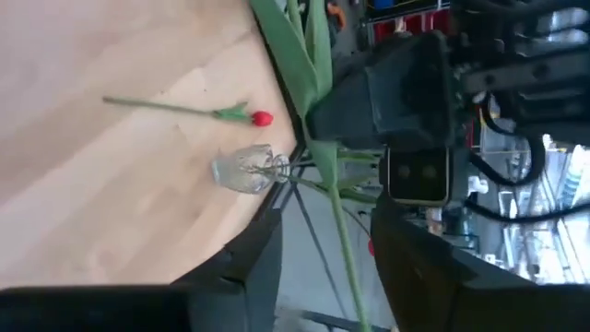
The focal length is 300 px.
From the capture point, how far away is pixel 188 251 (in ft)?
1.522

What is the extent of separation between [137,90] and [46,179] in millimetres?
149

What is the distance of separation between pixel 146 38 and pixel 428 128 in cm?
39.2

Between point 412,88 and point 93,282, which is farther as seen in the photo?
point 93,282

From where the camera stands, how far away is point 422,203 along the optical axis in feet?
0.639

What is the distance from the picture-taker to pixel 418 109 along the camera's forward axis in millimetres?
148

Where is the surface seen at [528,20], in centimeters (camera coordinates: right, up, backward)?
(10.4, 6.6, -13.2)

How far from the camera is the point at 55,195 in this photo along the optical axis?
0.305 metres

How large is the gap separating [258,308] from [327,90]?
0.329 ft

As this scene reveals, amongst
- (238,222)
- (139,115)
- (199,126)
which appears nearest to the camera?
(139,115)

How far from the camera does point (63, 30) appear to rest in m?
0.309

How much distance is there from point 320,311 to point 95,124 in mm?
3295

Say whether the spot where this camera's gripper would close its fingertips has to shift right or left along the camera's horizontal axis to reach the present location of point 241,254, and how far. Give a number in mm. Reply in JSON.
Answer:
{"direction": "left", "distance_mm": 23}

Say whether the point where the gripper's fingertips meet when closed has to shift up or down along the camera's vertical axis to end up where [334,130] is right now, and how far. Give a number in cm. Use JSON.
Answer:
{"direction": "up", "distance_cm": 3.6}

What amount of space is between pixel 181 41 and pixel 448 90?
0.420m

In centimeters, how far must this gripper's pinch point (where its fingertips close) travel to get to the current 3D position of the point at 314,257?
307.7

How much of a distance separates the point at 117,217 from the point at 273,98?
42.2 centimetres

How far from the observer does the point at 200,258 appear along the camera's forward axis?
0.486 meters

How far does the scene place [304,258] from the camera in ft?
9.269

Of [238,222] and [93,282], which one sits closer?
[93,282]

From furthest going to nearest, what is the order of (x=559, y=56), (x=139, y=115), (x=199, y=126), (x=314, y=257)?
(x=314, y=257)
(x=199, y=126)
(x=139, y=115)
(x=559, y=56)

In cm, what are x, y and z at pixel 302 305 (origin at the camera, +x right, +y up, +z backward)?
(6.3, -129.8, -281.4)

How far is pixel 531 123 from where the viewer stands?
0.147 m

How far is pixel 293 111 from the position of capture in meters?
0.770

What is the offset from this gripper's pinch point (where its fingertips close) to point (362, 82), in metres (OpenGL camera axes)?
(0.020, 0.058, -0.027)

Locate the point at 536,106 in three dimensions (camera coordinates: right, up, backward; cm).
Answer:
(11.6, 3.0, -14.3)

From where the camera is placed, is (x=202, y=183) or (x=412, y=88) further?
(x=202, y=183)
